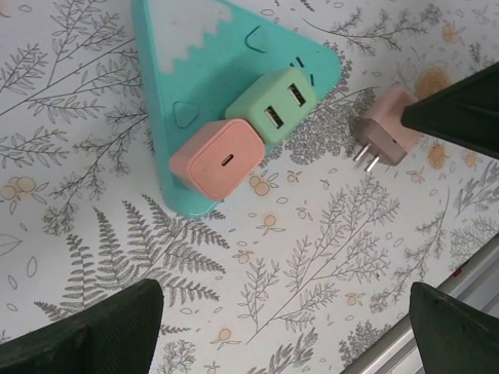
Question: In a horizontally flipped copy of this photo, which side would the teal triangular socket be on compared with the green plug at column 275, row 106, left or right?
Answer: right

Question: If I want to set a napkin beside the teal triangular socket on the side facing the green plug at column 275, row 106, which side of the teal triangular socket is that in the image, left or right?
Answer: right

